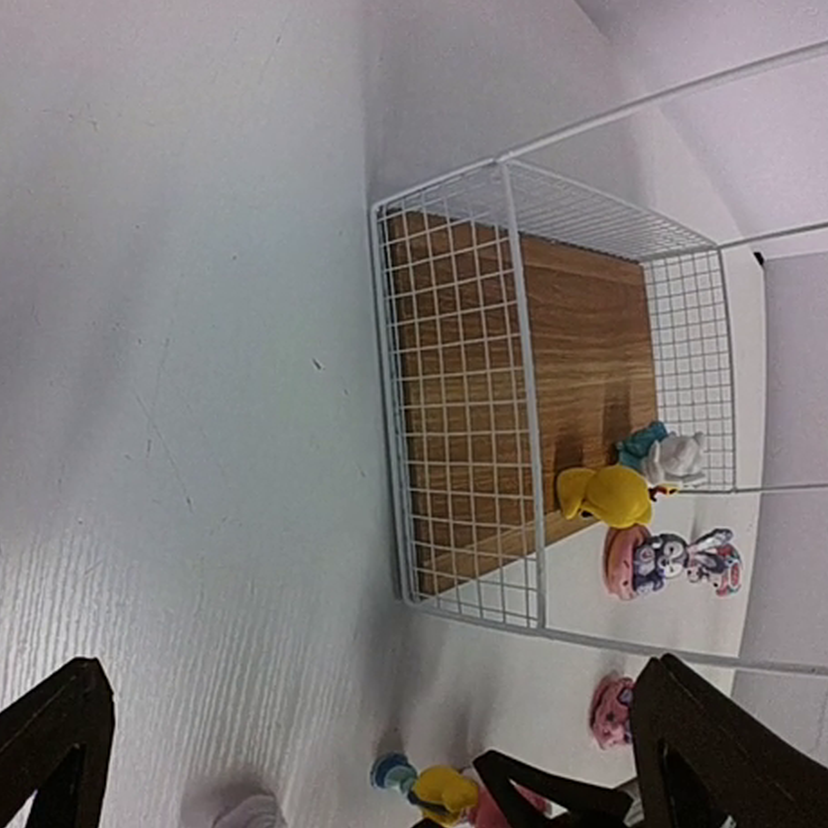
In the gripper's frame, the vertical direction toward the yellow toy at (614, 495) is down.
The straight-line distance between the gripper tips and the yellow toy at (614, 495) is 28.2 centimeters.
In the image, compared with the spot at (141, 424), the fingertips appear lower.
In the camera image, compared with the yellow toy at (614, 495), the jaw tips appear lower.
